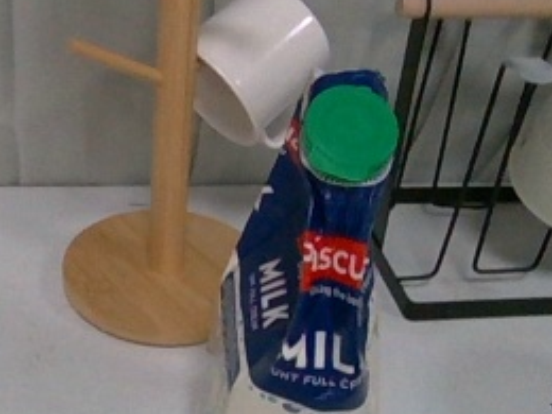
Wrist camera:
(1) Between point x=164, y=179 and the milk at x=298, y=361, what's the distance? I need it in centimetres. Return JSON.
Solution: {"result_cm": 20.5}
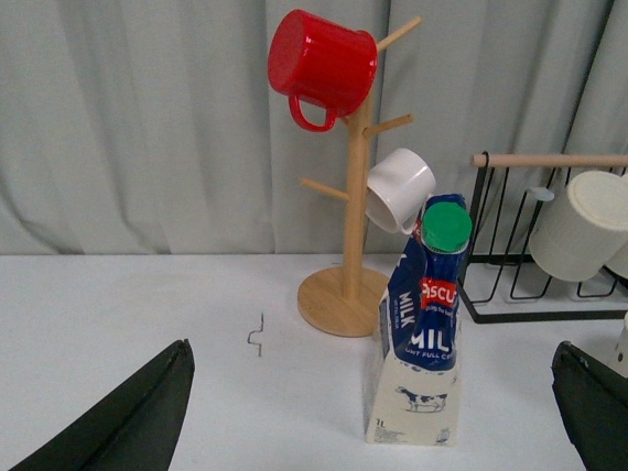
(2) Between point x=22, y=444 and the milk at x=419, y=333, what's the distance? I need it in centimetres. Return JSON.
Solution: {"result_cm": 33.7}
